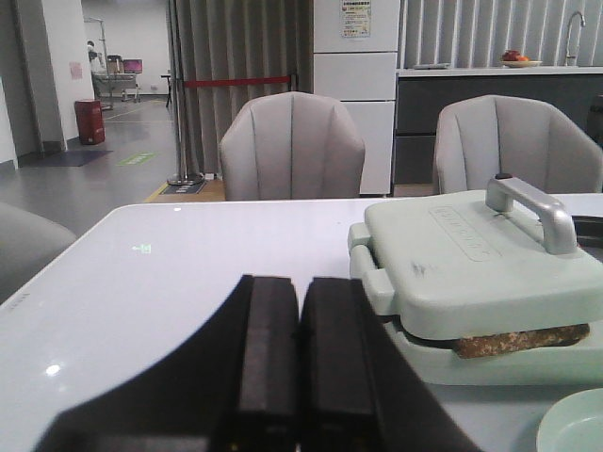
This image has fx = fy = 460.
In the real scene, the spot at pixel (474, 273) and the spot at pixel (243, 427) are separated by 34.2 cm, point to point.
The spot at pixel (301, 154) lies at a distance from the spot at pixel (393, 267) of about 125.6 cm.
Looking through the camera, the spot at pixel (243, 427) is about 6.9 cm away.
